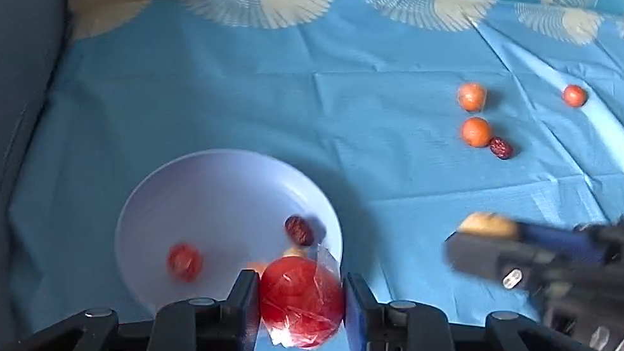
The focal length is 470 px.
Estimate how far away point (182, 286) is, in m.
0.370
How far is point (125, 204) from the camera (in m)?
0.394
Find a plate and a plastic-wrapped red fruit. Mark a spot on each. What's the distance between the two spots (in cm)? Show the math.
Plate: at (227, 204), depth ~ 43.6 cm
Plastic-wrapped red fruit: at (302, 295), depth ~ 13.5 cm
Offset across the image ~ 7.0 cm
Depth offset = 43.6 - 13.5 = 30.1 cm
Total distance = sqrt(offset across the image**2 + depth offset**2) = sqrt(7.0**2 + 30.1**2) = 30.9 cm
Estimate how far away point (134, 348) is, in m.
0.090
